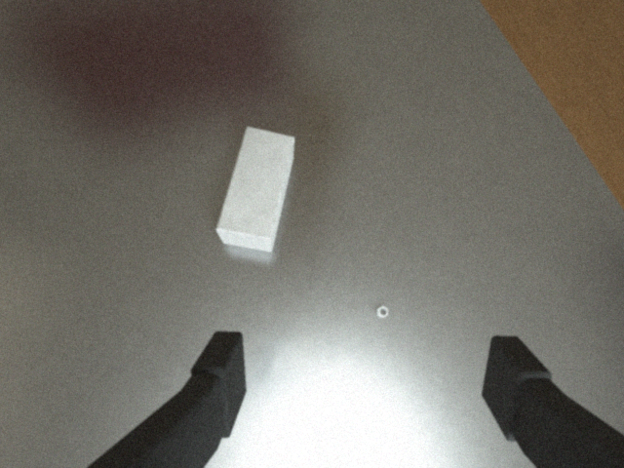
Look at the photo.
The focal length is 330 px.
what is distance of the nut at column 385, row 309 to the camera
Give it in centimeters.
approx. 30.8 cm
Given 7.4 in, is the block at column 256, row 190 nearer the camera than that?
no
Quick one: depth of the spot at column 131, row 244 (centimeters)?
approx. 31.4 cm
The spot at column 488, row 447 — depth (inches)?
approx. 11.0 in
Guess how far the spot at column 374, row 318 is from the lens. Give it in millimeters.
approx. 309 mm
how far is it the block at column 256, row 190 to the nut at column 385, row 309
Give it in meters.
approx. 0.164 m
